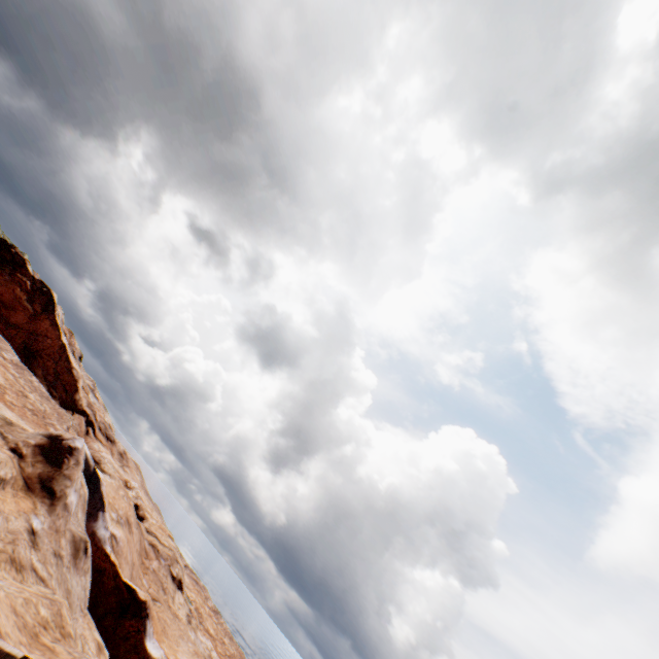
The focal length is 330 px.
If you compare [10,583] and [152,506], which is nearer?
[10,583]

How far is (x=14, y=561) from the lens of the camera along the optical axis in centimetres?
1357

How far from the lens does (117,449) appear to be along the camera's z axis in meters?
52.3

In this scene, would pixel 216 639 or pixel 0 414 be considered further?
pixel 216 639

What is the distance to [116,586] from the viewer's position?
23.1 meters

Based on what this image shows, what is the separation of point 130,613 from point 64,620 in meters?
13.0

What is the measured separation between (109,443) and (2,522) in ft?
139

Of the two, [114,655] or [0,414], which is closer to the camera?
[0,414]

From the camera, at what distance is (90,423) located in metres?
46.8

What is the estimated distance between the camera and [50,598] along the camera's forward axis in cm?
1311

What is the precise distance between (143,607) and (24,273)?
4353cm

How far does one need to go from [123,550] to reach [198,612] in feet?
104

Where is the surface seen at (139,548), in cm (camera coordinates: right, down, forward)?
(-1788, 2060, 3102)

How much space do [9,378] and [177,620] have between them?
26023 millimetres

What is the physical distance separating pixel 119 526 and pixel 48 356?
91.0 ft

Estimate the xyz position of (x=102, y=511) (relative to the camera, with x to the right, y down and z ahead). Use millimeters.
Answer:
(-17883, 14315, 25953)

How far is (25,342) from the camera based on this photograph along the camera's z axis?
40.0 m

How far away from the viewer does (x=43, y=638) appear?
11180mm

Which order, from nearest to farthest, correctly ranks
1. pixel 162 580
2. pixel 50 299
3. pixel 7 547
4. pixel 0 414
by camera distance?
1. pixel 7 547
2. pixel 0 414
3. pixel 162 580
4. pixel 50 299

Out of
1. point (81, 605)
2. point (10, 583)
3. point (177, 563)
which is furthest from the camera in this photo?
point (177, 563)

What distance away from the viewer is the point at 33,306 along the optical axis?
42.8 metres

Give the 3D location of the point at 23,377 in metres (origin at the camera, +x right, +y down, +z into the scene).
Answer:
(-26.42, 4.13, 28.42)

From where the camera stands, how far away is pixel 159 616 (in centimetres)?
2711
